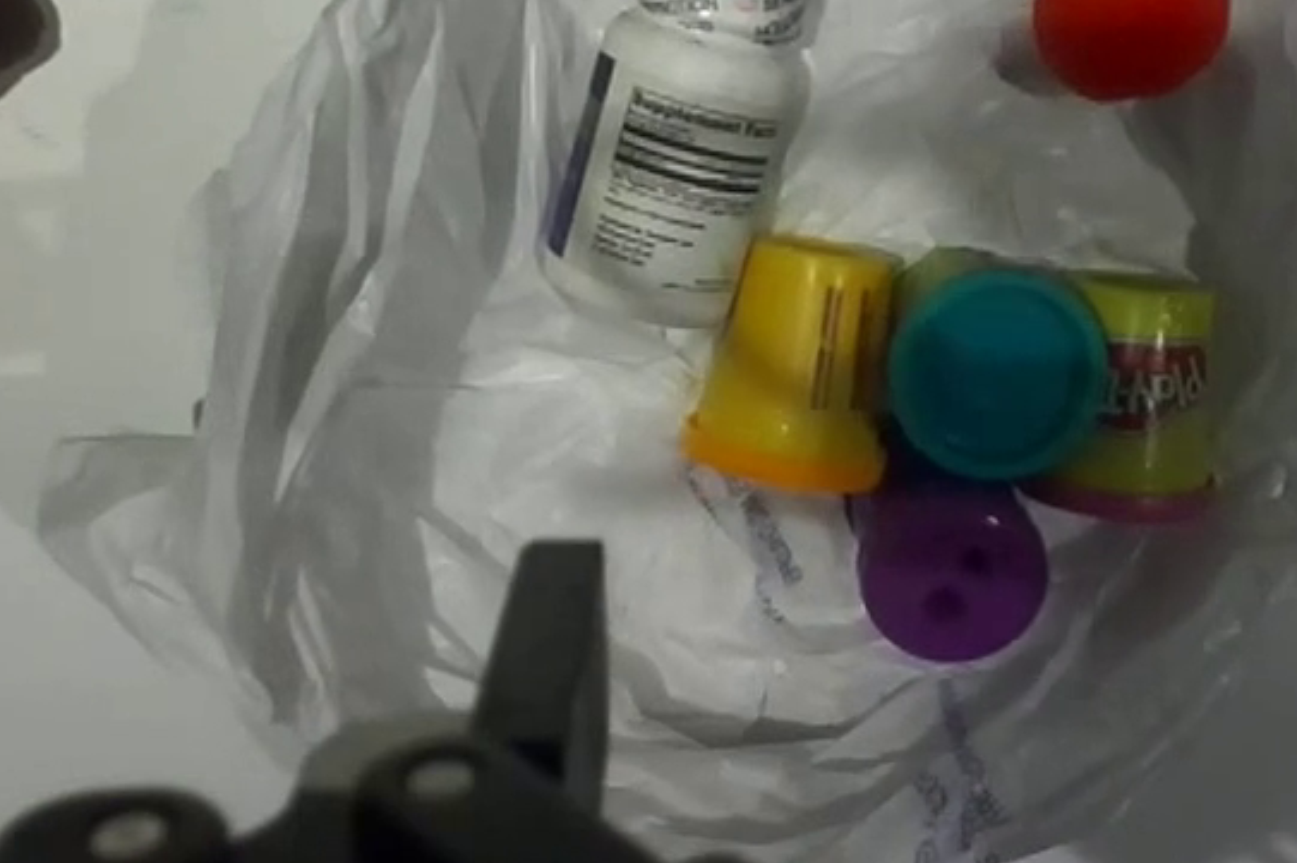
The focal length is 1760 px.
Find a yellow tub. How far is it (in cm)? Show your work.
Location: (801, 367)
Edge pixels: (776, 491), (822, 241)
Size in pixels = √((822 − 776)² + (491 − 241)²) = 254 px
Physical size ≈ 6.0 cm
Depth = focal length × physical size / size in pixels = 1760 × 6.0 / 254 = 41.6 cm
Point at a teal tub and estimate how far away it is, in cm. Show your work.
Location: (998, 372)
Edge pixels: (887, 349), (1109, 398)
Size in pixels = √((1109 − 887)² + (398 − 349)²) = 227 px
Physical size ≈ 5.3 cm
Depth = focal length × physical size / size in pixels = 1760 × 5.3 / 227 = 41.1 cm
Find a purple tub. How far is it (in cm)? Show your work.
Location: (955, 576)
Edge pixels: (857, 571), (1048, 571)
Size in pixels = 1048 − 857 = 191 px
Physical size ≈ 4.6 cm
Depth = focal length × physical size / size in pixels = 1760 × 4.6 / 191 = 42.4 cm
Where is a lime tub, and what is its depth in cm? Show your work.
Location: (1159, 399)
Edge pixels: (1118, 518), (1159, 280)
Size in pixels = √((1159 − 1118)² + (518 − 280)²) = 242 px
Physical size ≈ 5.9 cm
Depth = focal length × physical size / size in pixels = 1760 × 5.9 / 242 = 42.9 cm
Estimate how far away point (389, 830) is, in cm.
11.0
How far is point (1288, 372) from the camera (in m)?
0.43
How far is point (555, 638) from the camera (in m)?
0.14
